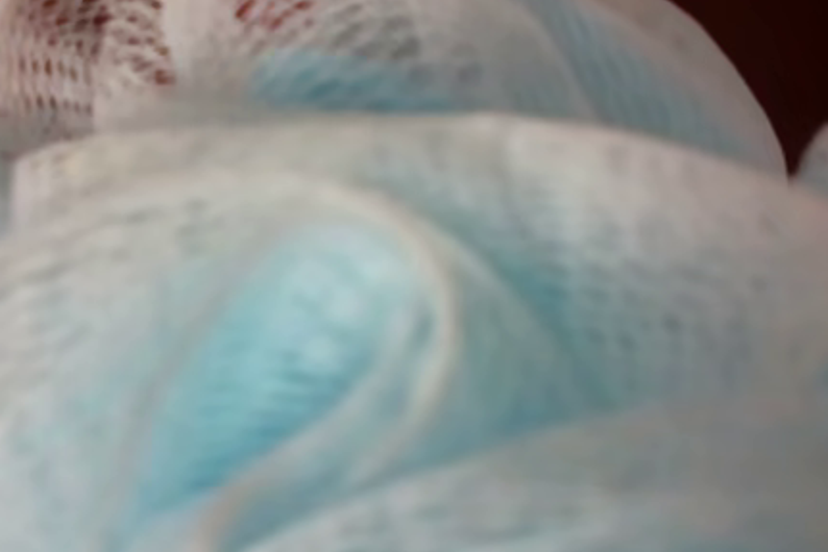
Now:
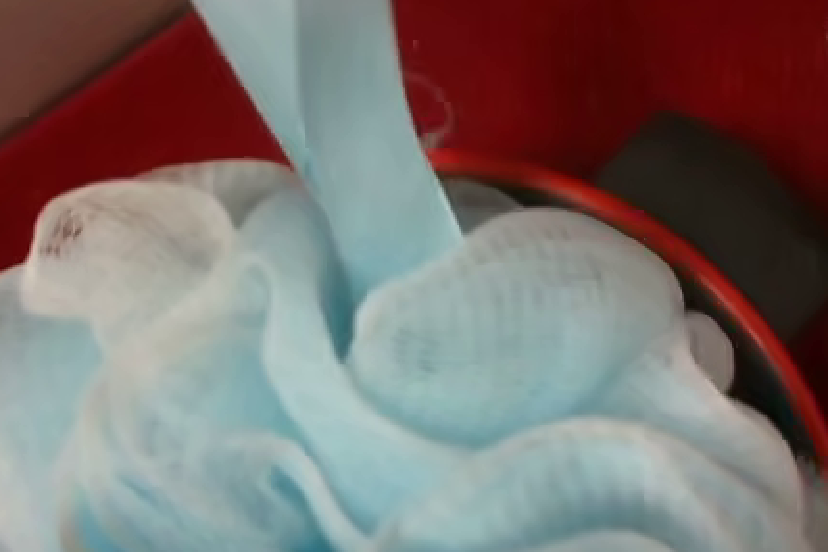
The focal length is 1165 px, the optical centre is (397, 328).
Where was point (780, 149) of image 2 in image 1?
out of view
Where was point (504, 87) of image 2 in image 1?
out of view
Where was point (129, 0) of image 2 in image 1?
out of view
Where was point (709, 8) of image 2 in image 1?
out of view
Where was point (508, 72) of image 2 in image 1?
out of view
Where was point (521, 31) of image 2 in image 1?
out of view
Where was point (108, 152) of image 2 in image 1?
out of view
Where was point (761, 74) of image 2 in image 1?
out of view
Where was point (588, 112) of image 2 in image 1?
out of view
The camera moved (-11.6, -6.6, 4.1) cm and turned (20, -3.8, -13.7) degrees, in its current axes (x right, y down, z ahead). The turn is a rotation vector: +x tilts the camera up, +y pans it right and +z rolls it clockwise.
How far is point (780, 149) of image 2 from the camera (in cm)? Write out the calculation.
Match in image 1: out of view, so can't triangulate
Depth by eye ≈ 26.4 cm
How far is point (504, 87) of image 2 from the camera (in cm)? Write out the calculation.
Match in image 1: out of view, so can't triangulate
Depth by eye ≈ 27.2 cm
